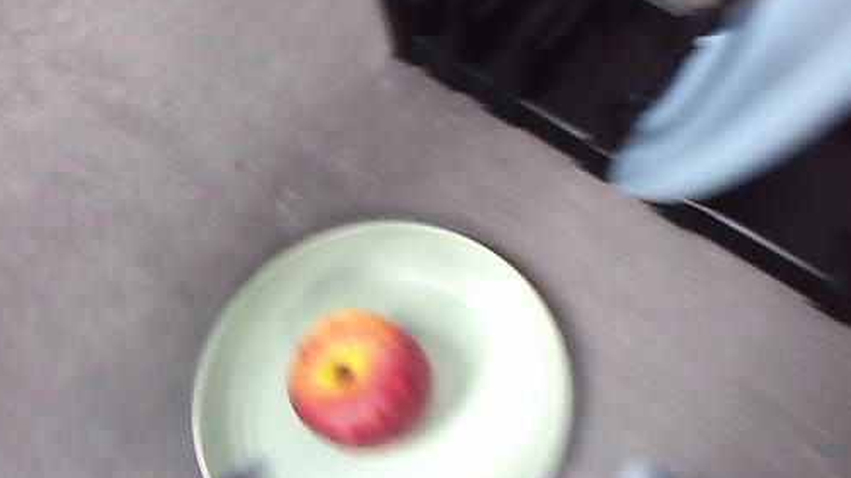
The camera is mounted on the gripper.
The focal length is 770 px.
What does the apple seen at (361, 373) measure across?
7.0 cm
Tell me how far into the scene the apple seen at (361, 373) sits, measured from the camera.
36.4 cm
